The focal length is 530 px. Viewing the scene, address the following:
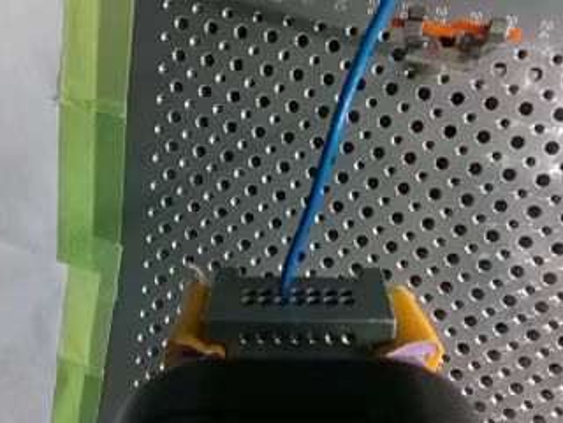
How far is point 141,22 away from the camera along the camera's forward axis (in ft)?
1.17

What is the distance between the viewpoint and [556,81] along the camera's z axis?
1.019 feet

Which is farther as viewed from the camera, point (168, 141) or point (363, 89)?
point (168, 141)

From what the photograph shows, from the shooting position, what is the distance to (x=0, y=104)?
392mm

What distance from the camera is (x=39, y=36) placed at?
0.37 meters

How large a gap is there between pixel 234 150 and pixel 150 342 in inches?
6.48

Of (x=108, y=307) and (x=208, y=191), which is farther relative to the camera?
(x=108, y=307)

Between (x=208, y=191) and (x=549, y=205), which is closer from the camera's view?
(x=549, y=205)

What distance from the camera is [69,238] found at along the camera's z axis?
0.40m

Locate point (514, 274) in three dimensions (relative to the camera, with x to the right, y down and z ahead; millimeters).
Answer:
(151, 41, 341)

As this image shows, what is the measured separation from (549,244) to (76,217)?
32.8cm

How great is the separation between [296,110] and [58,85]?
16.9 centimetres

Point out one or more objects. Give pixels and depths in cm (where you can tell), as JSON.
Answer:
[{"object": "blue cable", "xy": [326, 168]}, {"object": "connector", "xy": [299, 325]}, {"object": "counter", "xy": [533, 219], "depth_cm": 33.0}, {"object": "orange-and-metal clip", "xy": [453, 30]}]

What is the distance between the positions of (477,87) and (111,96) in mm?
241

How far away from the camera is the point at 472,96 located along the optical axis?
322 mm

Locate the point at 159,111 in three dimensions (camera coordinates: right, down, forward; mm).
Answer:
(-84, -68, 366)

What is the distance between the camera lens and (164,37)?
35.6 cm

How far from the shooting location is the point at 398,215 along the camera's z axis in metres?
0.35
